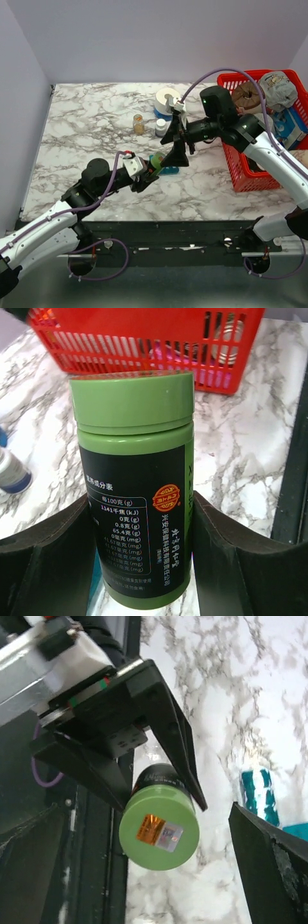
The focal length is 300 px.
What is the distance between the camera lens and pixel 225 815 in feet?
1.454

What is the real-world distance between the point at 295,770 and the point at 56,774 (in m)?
0.401

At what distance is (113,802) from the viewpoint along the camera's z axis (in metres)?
0.234

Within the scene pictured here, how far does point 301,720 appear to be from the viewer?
1.527 ft

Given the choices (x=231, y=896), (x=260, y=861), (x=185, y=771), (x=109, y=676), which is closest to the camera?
(x=260, y=861)

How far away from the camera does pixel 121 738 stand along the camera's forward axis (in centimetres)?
24.8

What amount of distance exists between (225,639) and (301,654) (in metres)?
0.136

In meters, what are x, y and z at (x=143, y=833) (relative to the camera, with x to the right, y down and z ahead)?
(-0.007, 0.039, 0.182)

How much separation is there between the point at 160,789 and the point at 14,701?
0.322 ft

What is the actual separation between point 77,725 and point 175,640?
1.450ft

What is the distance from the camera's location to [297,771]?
440 millimetres

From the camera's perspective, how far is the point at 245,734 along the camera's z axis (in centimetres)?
48.0

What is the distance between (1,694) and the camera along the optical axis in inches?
5.37

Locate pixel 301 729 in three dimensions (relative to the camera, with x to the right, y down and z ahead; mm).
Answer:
(230, -63, 461)

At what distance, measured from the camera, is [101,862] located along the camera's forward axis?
46.5 cm

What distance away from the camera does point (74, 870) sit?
46.9 centimetres

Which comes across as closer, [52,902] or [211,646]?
[52,902]

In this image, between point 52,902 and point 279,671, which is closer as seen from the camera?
point 52,902

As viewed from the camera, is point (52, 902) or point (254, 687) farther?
point (254, 687)

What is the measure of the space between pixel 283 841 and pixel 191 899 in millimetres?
359

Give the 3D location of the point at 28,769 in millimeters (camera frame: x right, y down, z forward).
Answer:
(-236, -1, 557)

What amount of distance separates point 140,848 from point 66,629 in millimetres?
128

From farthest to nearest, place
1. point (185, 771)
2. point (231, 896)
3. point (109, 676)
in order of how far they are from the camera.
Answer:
point (231, 896)
point (185, 771)
point (109, 676)
